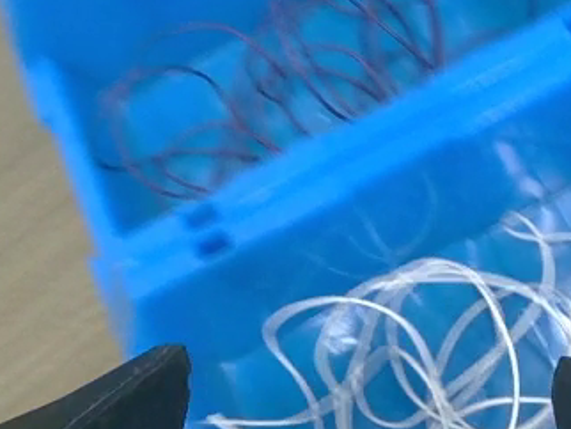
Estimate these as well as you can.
**Question:** Less than 0.2 m from the camera: is that where pixel (156, 360) is? (Y/N)
**Answer:** Y

**Question:** Find the real distance, not the image one, between pixel (465, 217) and pixel (156, 360). Roughly is fine. Tell me briefly.
**Answer:** Roughly 0.18 m.

**Question:** Estimate the camera's range to pixel (465, 217). Roughly is fine. Tell me briefly.
**Answer:** Depth: 0.28 m.

